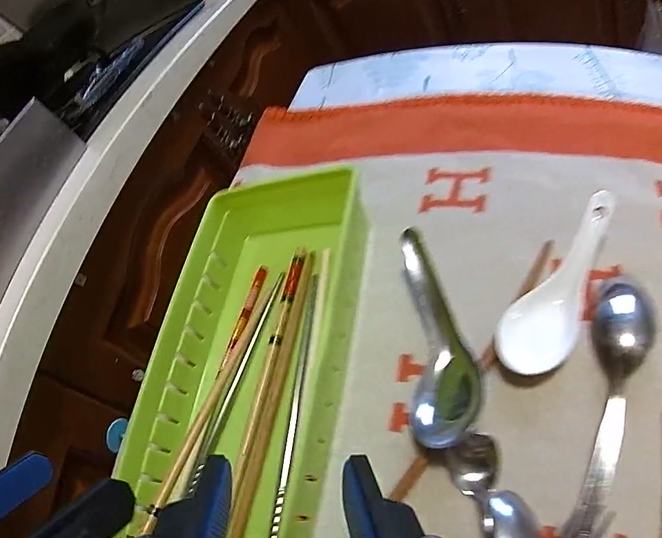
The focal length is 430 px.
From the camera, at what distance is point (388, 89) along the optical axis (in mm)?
411

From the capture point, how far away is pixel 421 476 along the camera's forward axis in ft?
0.626

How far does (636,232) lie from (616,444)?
0.137 metres

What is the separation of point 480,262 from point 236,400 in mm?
178

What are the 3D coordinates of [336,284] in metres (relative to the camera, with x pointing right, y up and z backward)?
(0.003, -0.008, -0.225)

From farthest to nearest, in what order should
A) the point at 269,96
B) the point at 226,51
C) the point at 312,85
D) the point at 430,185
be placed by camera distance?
the point at 269,96 > the point at 226,51 > the point at 312,85 > the point at 430,185

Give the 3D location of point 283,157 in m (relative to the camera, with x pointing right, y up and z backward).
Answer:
(-0.042, 0.104, -0.383)

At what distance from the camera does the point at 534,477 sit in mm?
170

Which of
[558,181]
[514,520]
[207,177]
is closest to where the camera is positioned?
[514,520]

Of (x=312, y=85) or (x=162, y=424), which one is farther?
(x=312, y=85)

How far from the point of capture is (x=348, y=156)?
0.357 metres

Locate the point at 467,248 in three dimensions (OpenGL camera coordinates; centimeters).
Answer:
(8.7, 1.5, -26.1)

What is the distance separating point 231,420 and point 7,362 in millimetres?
192

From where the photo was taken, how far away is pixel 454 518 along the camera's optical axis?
172 millimetres

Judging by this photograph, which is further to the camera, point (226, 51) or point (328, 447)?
point (226, 51)

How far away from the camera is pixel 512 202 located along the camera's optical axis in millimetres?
269

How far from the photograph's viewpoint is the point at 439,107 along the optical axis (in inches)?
13.90

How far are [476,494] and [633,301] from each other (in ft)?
0.456

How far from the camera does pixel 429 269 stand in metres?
0.233

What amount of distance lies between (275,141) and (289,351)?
8.87 inches

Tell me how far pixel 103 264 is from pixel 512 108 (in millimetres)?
403

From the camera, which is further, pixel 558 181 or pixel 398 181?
pixel 398 181

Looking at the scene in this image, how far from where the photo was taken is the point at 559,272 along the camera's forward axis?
0.217 metres
